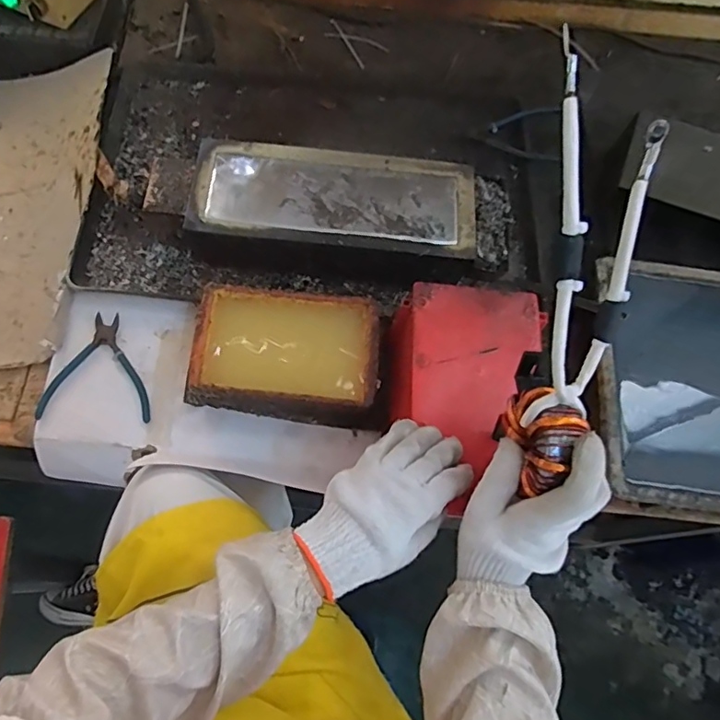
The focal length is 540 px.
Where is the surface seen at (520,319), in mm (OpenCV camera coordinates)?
(164, -42, 590)

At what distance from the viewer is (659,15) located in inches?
39.46

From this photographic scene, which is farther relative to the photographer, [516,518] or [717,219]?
[717,219]

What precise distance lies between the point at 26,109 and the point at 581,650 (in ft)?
5.230

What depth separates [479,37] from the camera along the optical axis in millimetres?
948

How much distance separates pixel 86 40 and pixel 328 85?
1.194 ft

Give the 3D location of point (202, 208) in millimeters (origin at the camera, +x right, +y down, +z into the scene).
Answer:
(-189, -179, 625)

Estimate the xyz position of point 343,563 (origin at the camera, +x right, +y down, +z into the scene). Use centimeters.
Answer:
(-1.4, 15.7, 41.2)

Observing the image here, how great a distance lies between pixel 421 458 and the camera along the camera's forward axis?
0.483 metres

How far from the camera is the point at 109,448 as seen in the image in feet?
1.901

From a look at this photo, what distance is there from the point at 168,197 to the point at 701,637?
1.559 metres

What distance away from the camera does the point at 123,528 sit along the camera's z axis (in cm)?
51.7

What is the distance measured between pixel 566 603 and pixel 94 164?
1378 mm

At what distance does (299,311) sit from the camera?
619 mm

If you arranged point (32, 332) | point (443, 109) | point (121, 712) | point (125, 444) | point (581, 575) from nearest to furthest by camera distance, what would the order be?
1. point (121, 712)
2. point (125, 444)
3. point (32, 332)
4. point (443, 109)
5. point (581, 575)

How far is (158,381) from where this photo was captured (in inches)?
24.45

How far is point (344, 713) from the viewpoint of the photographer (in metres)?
0.478

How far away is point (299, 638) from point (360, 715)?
0.127 meters

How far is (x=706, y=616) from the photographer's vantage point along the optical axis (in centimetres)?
142.0

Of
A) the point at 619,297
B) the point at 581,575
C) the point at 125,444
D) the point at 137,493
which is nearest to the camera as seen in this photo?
the point at 619,297

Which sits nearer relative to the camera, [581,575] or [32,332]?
[32,332]

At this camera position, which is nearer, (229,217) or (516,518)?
(516,518)

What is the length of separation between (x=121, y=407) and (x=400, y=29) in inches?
31.00
